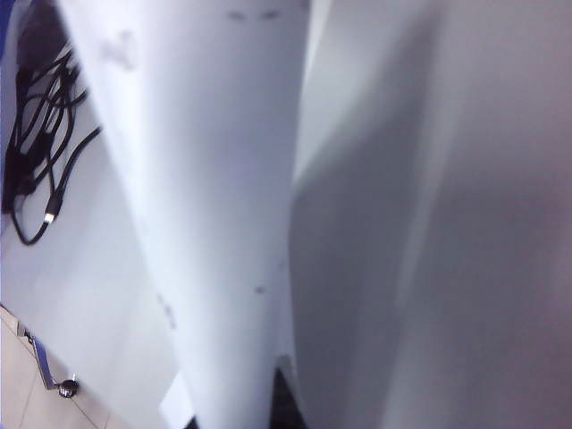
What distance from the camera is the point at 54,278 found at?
386 millimetres

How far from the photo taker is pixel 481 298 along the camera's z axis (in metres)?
0.17

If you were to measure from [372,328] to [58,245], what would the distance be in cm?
33.4

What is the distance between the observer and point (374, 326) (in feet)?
0.62

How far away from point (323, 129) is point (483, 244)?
0.349 ft

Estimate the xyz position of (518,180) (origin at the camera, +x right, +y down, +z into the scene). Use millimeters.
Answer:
(92, -13, 166)

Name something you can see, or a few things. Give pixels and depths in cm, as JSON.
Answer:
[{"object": "sheet", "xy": [215, 206], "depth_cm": 6.2}]

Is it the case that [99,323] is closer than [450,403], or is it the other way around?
[450,403]

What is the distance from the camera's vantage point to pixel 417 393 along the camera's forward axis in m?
0.17

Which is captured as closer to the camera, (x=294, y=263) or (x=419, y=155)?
(x=419, y=155)

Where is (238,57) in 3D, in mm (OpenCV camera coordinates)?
(-8, -23, 60)

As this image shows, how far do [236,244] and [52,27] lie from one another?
1.593ft

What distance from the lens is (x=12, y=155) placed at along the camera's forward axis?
1.542 ft

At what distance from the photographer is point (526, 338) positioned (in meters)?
0.15

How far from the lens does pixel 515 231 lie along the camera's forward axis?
0.16 metres

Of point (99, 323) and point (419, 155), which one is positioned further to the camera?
point (99, 323)

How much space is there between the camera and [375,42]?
0.22 m

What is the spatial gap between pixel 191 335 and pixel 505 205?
0.15 m
